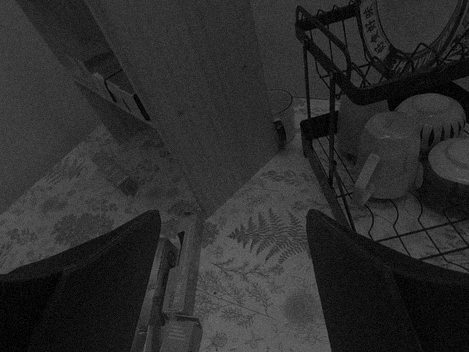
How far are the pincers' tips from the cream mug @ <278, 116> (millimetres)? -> 421mm
